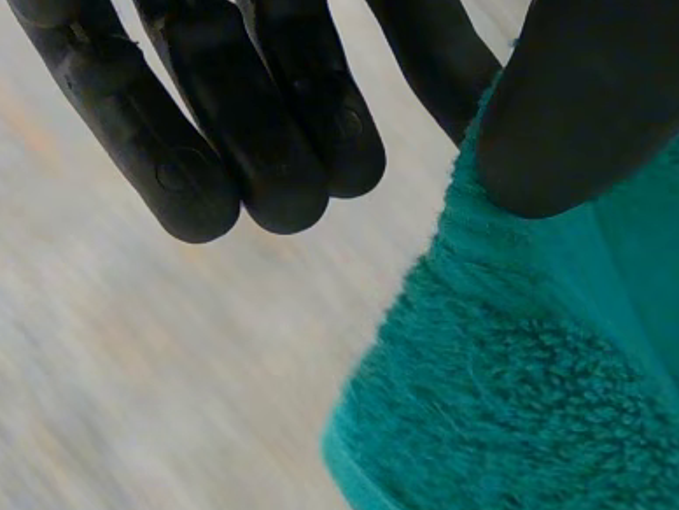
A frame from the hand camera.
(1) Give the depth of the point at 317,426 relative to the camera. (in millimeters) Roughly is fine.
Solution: The depth is 519 millimetres.
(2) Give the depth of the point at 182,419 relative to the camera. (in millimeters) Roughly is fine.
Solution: The depth is 525 millimetres.
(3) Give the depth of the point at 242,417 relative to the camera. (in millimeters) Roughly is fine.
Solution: The depth is 522 millimetres.
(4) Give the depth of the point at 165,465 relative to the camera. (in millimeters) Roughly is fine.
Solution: The depth is 524 millimetres.
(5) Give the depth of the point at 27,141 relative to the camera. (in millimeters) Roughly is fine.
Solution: The depth is 539 millimetres.
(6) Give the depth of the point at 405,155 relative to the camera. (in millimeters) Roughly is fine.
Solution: The depth is 517 millimetres.
